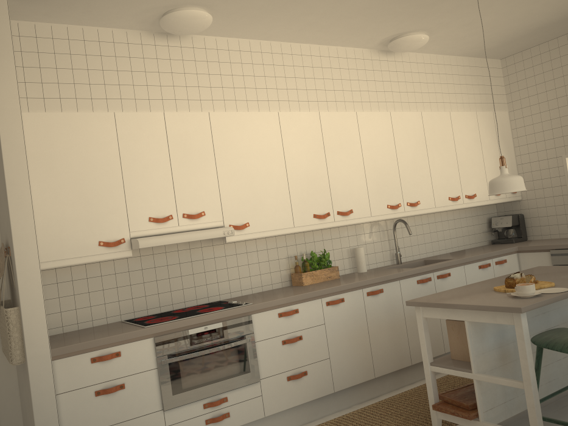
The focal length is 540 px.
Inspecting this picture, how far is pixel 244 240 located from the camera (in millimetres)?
4335

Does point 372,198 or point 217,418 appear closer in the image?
point 217,418

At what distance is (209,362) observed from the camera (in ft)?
11.4

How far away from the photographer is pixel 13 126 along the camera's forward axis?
2940mm

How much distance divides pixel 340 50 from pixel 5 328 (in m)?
3.34

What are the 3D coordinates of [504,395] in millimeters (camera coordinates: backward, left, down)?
(-3170, -1285, 1064)

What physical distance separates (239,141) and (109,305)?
4.90ft

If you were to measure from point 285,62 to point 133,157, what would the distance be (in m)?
1.51

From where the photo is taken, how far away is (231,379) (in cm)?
354

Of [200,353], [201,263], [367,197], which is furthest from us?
[367,197]

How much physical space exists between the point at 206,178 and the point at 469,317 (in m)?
1.97

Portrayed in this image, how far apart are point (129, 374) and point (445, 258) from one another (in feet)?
10.0

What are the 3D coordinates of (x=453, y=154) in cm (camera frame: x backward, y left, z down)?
(-528, -165, -57)

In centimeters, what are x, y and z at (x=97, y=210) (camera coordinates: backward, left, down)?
(-341, 118, -2)

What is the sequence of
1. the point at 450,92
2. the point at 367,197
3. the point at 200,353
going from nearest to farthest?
the point at 200,353, the point at 367,197, the point at 450,92

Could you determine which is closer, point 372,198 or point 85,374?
point 85,374

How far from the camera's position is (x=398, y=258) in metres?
5.09

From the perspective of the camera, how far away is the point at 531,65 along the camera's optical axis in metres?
5.58

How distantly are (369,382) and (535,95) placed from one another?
3.44m

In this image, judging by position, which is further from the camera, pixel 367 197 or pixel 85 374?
pixel 367 197

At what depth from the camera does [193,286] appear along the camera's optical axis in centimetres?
406

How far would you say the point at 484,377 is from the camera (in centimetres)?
299

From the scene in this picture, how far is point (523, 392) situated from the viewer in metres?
3.26
